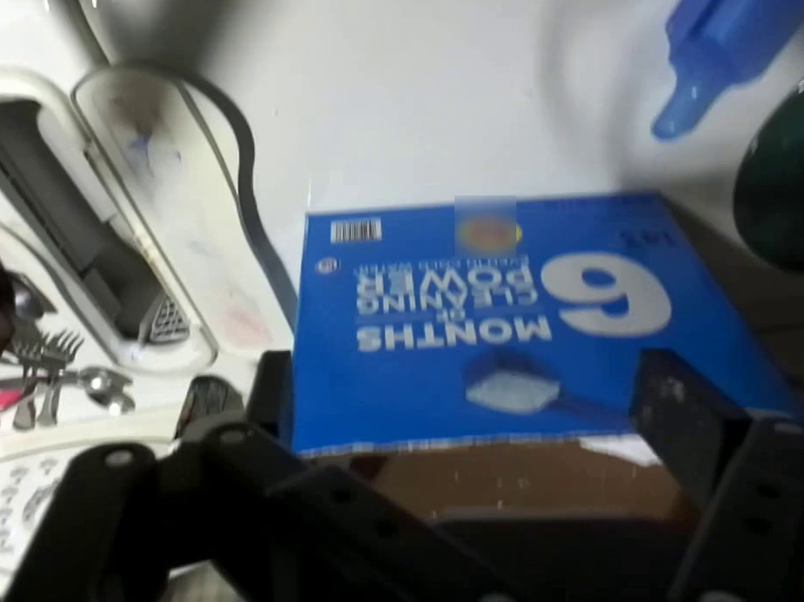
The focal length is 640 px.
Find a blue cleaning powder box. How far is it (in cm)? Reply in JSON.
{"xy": [488, 305], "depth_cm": 41.1}
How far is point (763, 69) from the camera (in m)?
0.414
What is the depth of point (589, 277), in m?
0.426
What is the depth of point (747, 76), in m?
0.408
